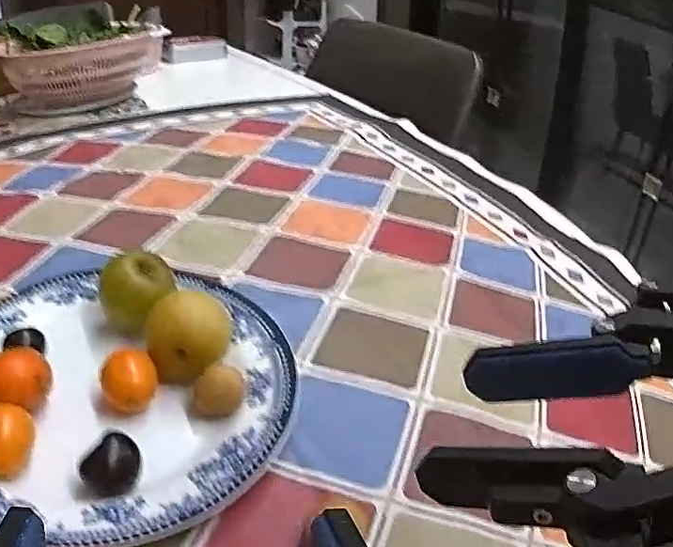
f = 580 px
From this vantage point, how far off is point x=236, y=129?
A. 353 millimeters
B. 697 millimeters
B
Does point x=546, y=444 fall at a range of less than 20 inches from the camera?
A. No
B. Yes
B
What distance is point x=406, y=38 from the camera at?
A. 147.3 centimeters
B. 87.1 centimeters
B
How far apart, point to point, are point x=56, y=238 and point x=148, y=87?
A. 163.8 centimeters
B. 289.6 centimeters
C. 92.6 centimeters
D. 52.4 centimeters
D
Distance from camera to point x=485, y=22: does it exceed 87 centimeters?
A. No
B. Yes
B
